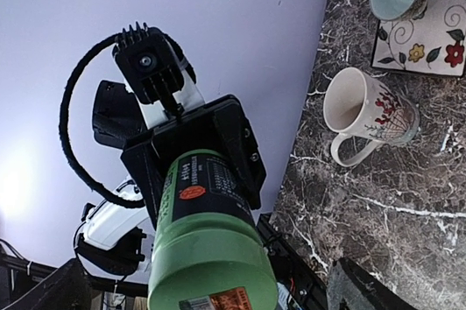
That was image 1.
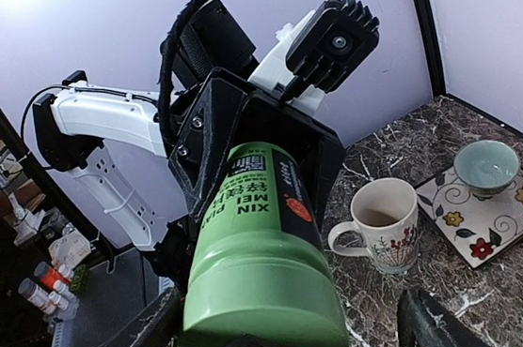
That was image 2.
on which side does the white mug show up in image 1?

Right

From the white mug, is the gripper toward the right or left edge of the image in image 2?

Left

